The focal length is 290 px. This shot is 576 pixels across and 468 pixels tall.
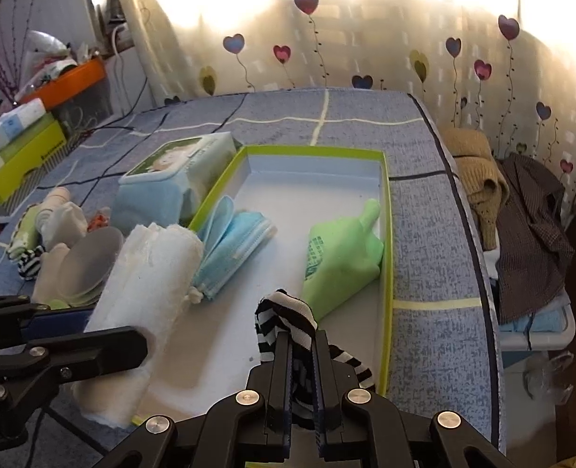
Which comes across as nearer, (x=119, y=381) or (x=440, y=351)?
(x=119, y=381)

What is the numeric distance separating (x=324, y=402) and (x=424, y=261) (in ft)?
0.568

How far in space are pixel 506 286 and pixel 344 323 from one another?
0.494 meters

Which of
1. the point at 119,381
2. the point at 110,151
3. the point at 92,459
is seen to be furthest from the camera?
the point at 110,151

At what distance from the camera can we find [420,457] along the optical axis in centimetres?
5.6

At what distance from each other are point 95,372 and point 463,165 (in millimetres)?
544

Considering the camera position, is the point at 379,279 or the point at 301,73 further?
the point at 301,73

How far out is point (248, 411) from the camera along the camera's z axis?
69mm

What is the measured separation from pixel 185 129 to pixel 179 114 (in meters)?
0.104

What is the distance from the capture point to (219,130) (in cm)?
44.4

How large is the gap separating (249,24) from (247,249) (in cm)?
55.6

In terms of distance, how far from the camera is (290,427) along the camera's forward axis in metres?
0.068

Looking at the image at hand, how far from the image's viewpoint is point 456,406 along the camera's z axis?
0.129m

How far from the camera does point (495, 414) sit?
11.6cm

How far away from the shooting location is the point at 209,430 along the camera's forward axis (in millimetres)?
60

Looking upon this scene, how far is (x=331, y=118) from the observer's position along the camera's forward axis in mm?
432

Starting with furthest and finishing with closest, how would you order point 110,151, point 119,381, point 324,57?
1. point 324,57
2. point 110,151
3. point 119,381

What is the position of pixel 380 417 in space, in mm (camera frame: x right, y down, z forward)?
(25, 49, 63)

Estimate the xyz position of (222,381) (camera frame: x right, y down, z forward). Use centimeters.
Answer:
(-4.3, 9.2, 16.4)

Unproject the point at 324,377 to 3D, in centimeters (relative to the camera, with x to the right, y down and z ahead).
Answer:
(1.1, 4.6, 8.4)

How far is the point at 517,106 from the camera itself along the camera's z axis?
0.511m

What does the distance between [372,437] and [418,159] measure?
31.5cm

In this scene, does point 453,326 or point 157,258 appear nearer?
point 157,258
